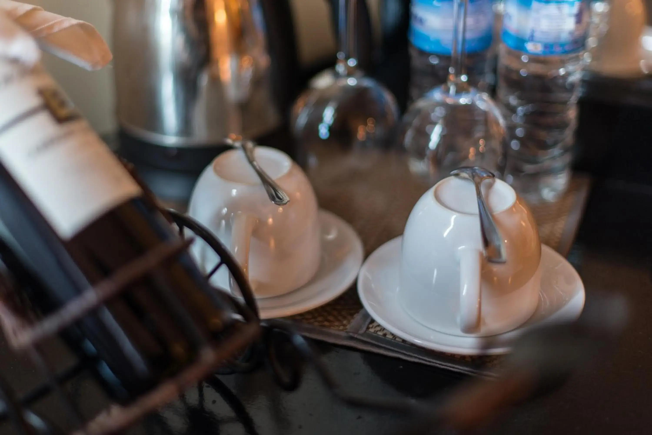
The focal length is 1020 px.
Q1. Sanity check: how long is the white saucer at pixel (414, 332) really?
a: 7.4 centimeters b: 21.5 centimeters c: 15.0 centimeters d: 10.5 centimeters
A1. c: 15.0 centimeters

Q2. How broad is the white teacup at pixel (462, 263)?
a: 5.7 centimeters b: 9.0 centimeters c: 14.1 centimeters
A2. b: 9.0 centimeters

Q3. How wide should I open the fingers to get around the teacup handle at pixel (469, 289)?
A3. 1.2 centimeters

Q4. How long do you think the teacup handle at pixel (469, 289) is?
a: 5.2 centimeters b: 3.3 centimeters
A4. a: 5.2 centimeters

